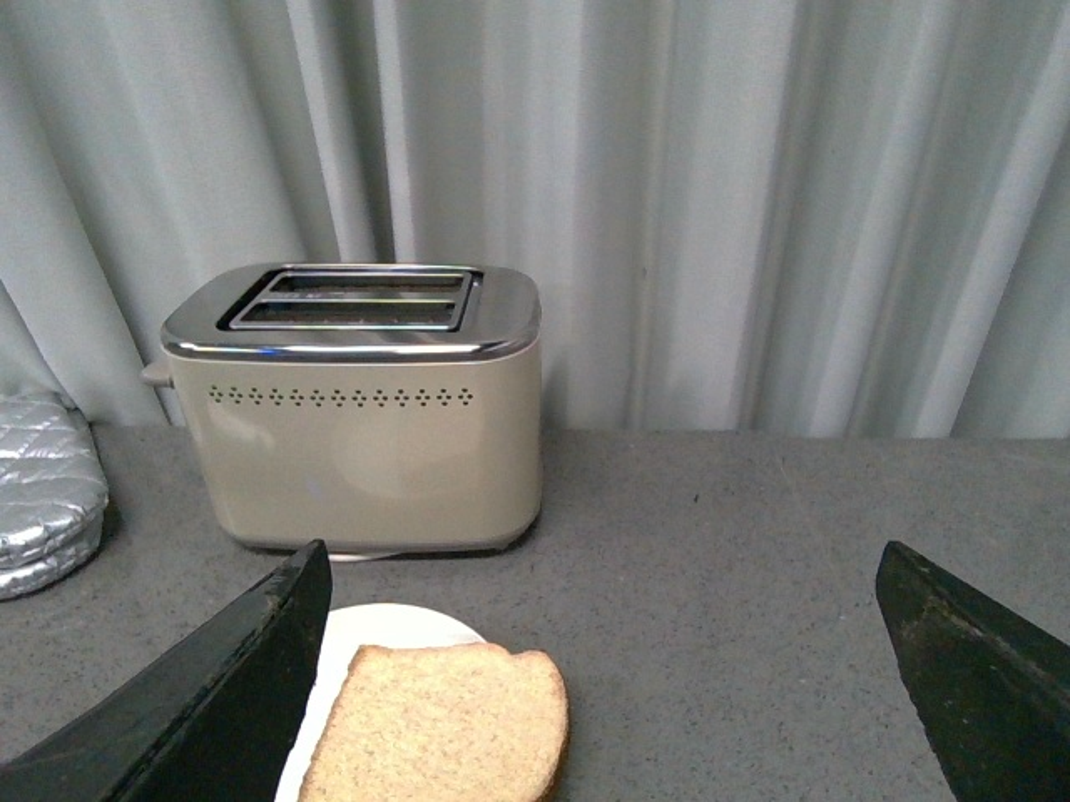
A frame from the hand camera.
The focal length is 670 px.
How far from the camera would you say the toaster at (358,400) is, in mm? It's about 422 mm away.
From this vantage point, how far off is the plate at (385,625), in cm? 43.6 cm, roughly.
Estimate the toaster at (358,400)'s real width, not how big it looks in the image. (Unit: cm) Something like 23.9 cm.
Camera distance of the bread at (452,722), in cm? I'd say 36.0 cm.
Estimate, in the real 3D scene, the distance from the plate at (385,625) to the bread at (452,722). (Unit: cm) It's about 9.7 cm.
